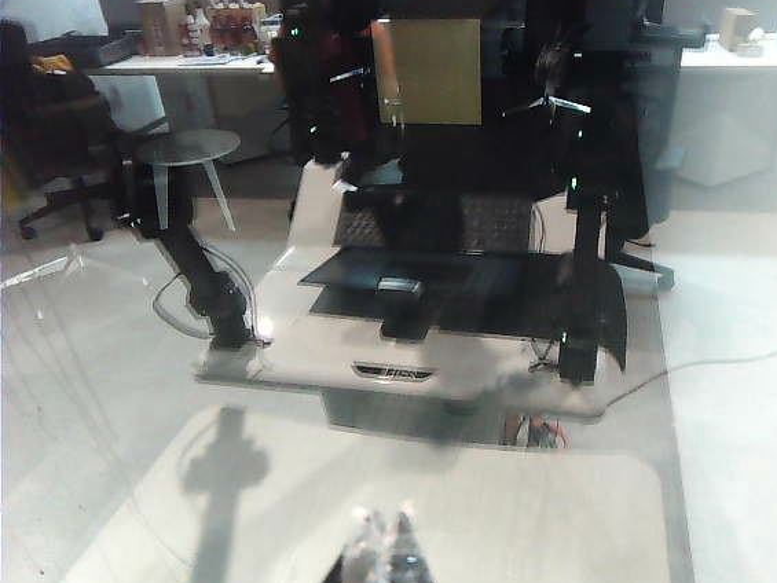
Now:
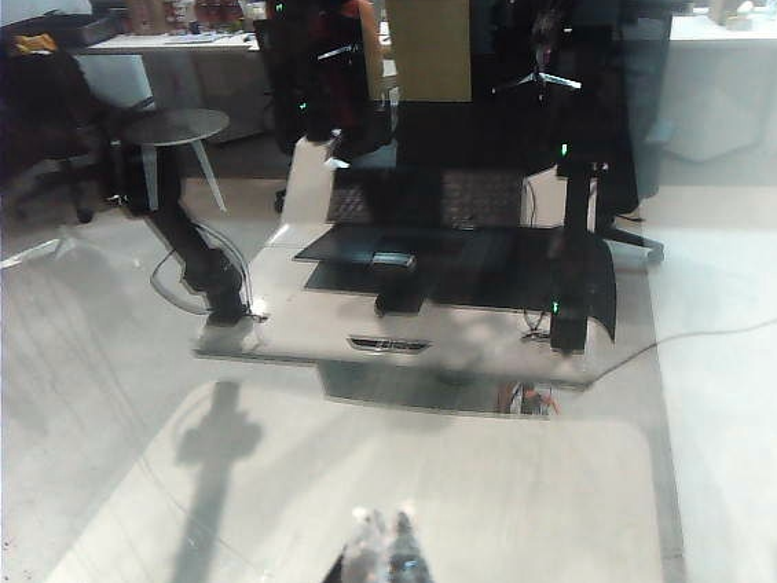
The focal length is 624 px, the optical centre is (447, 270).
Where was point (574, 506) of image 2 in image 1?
[581, 546]
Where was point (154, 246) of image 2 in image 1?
[162, 268]
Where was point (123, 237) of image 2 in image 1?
[132, 257]
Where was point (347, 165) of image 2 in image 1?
[355, 189]
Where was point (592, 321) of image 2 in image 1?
[602, 351]
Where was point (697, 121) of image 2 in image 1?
[708, 147]
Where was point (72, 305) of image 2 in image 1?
[79, 324]
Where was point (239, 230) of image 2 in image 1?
[247, 252]
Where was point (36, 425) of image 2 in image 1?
[38, 445]
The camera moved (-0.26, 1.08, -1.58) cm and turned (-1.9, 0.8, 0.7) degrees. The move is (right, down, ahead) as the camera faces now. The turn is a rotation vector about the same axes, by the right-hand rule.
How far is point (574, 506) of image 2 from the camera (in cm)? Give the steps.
Match in image 1: (581, 546)
Lens distortion: small
With the camera's turn undone = (581, 546) rotated by (1.9, -0.8, -0.7) degrees = (573, 519)
Shift in y = 519 - 506 = 13 px
Pixels from centre = 519 - 270 = 249 px
Depth = (focal length · move down - pixels from centre · move ahead) / shift = (624 · 1.08 - 249 · (-1.58)) / 13 = (673.92 - (-393.42)) / 13 = 1067.34 / 13 = 82.1 cm
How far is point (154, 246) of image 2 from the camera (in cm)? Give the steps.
Match in image 1: (162, 268)
Lens distortion: small
With the camera's turn undone = (162, 268) rotated by (1.9, -0.8, -0.7) degrees = (151, 251)
Shift in y = 251 - 246 = 5 px, too small to triangulate
Depth by eye ≈ 298.7 cm
